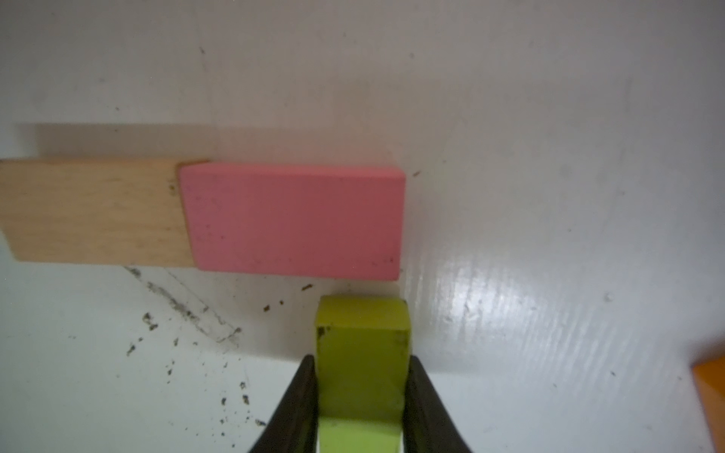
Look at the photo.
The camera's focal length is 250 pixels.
1. In the gripper's camera frame: up or down to point at the wood block seen at (90,212)?
up
2. Going by the picture from the wrist, should the gripper shift up or shift down to point at the lime green block seen at (363,333)?
up
3. What left-right and up-down translation of the end effector aligns it with the pink block seen at (294,223), leaving depth alone? Answer in inches. Roughly is fine.
1 to the left / 2 up
4. What left-right shift would put the TCP in line with the wood block seen at (90,212)? Answer in inches. Roughly is fine.
3 to the left
